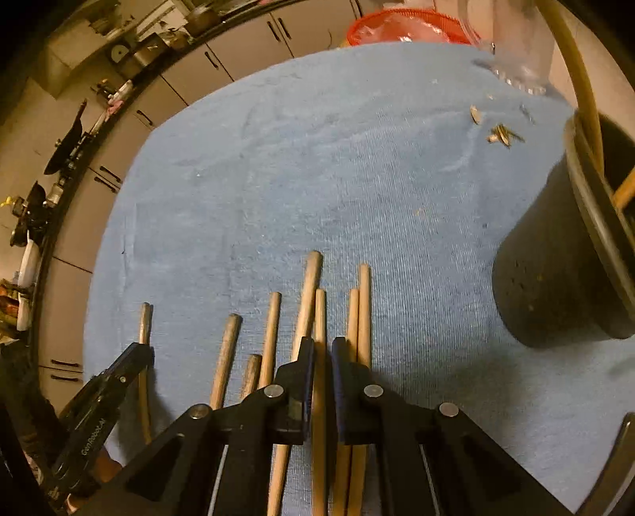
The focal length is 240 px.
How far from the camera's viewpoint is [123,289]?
0.208 m

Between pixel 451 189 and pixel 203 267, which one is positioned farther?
pixel 203 267

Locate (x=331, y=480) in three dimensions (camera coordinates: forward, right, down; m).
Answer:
(0.106, 0.006, 0.115)

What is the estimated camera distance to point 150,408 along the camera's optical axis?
15.6cm

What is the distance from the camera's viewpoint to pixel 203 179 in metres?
0.210

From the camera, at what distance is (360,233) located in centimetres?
14.5

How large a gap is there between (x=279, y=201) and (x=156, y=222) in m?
0.156

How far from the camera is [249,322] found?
0.491 ft

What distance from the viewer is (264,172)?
18.4cm

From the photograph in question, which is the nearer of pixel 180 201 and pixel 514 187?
pixel 514 187

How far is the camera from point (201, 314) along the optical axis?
163 mm

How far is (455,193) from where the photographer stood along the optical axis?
134 mm

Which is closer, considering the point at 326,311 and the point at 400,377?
the point at 400,377

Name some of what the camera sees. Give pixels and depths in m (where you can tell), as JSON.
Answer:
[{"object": "black holder", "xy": [556, 270]}, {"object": "loose chopsticks", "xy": [273, 330], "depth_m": 0.142}]

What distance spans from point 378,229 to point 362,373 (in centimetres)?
8.7

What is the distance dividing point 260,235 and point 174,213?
12.0 cm

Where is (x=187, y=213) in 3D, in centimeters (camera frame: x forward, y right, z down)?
(20.1, -12.7, -6.4)

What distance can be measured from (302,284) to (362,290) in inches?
1.43
